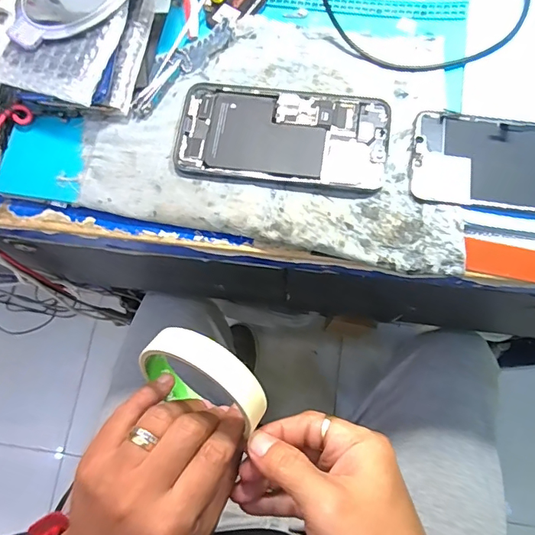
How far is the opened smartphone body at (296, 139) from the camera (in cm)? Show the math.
Edge pixels: (177, 126), (388, 150)
Real span ≈ 16.3 cm
Apparent span = √((388 − 177)² + (150 − 126)²) = 212 px
Focal length ≈ 460 px
Distance = focal length × real span / apparent span = 460 × 16.3 / 212 = 35.4 cm
